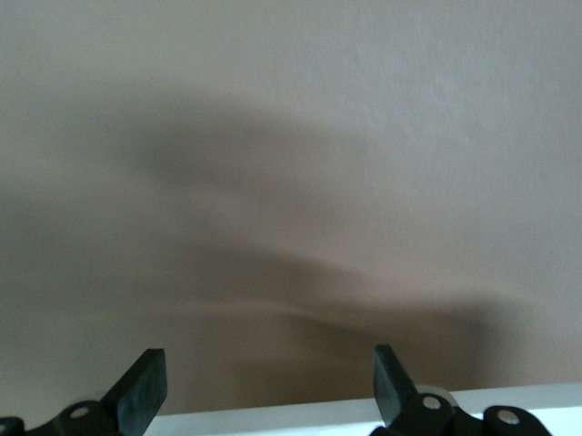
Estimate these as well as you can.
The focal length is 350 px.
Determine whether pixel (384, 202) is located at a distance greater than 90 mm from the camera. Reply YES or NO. YES
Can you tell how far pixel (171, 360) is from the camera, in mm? The estimated depth of pixel (171, 360) from the camera is 239 mm.
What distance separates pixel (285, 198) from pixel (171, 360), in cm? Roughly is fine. Taking depth into account, pixel (285, 198) and pixel (171, 360) are 14 cm apart.
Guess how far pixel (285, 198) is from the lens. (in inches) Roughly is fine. Relative to the camera, pixel (285, 198) sits at a depth of 8 in.
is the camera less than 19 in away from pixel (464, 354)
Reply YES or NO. YES
